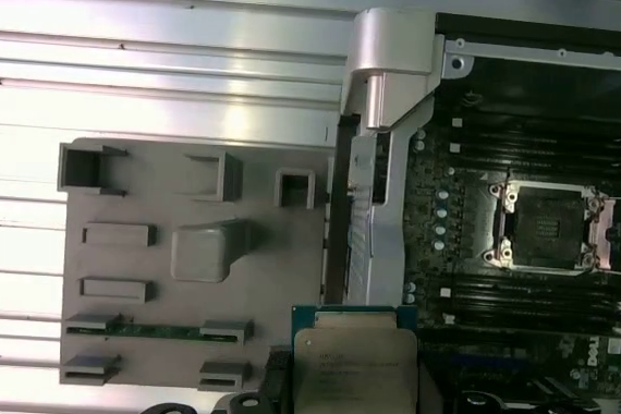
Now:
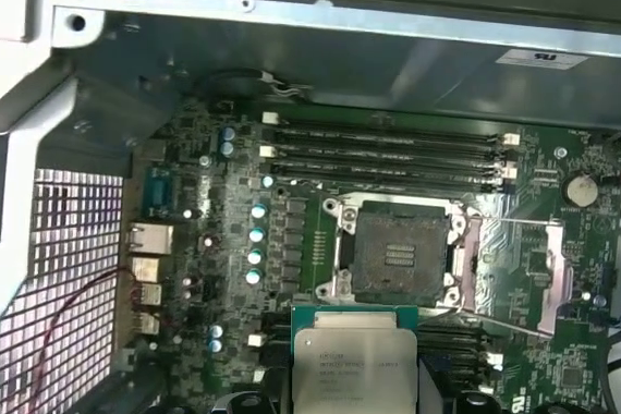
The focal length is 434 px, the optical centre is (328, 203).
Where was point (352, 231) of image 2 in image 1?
[512, 210]
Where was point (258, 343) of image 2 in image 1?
[449, 295]
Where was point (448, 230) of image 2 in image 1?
[584, 209]
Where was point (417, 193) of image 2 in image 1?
[560, 180]
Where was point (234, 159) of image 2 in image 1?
[421, 154]
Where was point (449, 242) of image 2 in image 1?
[585, 218]
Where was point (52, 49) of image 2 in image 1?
[441, 79]
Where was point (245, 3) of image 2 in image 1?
[562, 53]
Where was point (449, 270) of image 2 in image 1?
[585, 240]
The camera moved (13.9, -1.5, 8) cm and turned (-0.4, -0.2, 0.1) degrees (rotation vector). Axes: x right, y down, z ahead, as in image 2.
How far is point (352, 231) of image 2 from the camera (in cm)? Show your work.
In image 1: (512, 210)
Lens distortion: small
Without the rotation = (512, 210) rotated by (0.4, 0.2, -0.1) degrees = (514, 207)
Disparity in x = 514 - 352 = 162 px
Pixels from centre = 514 - 328 = 186 px
Depth = (focal length * move right - pixels from centre * move ahead) / disparity = (434 * 13.9 - 186 * 8) / 162 = (6032.6 - 1488) / 162 = 4544.6 / 162 = 28.1 cm
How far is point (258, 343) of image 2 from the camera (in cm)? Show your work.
In image 1: (449, 295)
Lens distortion: small
Without the rotation = (449, 295) rotated by (0.4, 0.2, -0.1) degrees = (451, 292)
Disparity in x = 451 - 258 = 193 px
Pixels from centre = 451 - 328 = 123 px
Depth = (focal length * move right - pixels from centre * move ahead) / disparity = (434 * 13.9 - 123 * 8) / 193 = (6032.6 - 984) / 193 = 5048.6 / 193 = 26.2 cm
